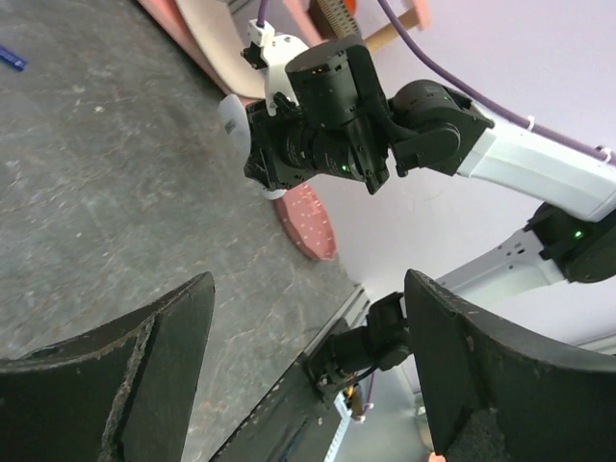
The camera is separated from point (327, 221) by 80.9 centimeters.
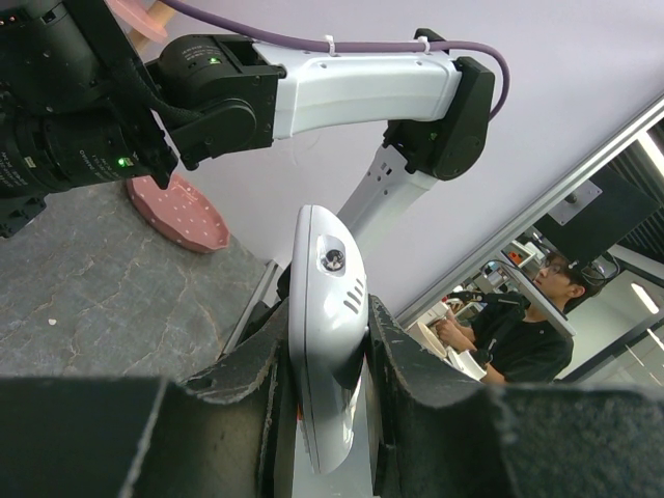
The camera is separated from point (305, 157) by 81.6 centimeters.
